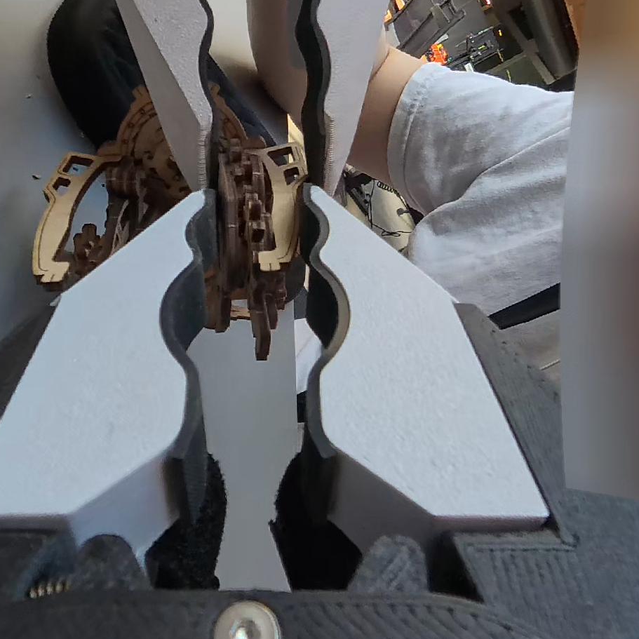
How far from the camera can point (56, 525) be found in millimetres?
64

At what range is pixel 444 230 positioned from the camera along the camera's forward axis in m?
0.412

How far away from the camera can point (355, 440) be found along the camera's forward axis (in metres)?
0.075

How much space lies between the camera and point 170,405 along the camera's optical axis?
7.7 centimetres

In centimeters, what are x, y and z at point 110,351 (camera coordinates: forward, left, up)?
(8.4, 3.2, -0.4)

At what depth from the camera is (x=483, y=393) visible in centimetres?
8.3

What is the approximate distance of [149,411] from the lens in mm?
76

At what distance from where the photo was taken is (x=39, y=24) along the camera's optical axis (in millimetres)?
202

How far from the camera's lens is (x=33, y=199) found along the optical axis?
173 millimetres

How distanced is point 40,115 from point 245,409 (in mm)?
145

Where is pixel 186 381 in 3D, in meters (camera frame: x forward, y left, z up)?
(0.081, 0.019, -0.008)

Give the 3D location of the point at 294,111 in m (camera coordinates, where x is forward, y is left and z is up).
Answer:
(0.416, 0.021, 0.161)

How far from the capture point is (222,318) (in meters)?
0.144
